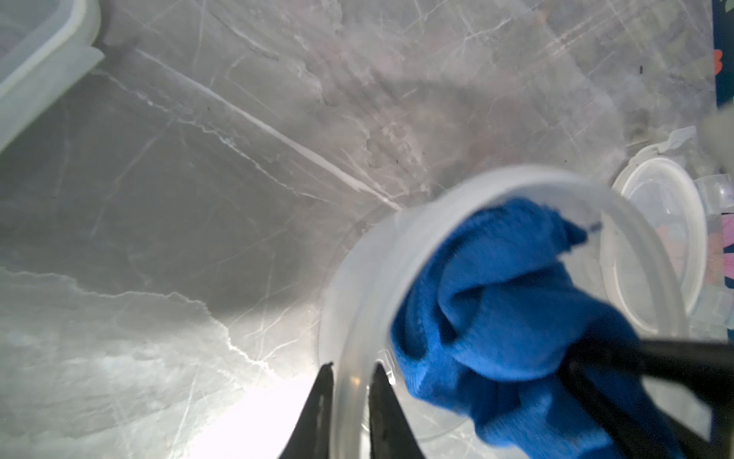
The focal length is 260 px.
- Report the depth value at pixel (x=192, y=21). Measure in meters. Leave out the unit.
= 0.122
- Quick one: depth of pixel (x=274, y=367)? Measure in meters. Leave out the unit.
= 0.134
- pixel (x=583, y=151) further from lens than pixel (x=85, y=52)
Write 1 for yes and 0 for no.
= 1
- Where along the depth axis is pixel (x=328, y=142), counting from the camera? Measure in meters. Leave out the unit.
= 0.143
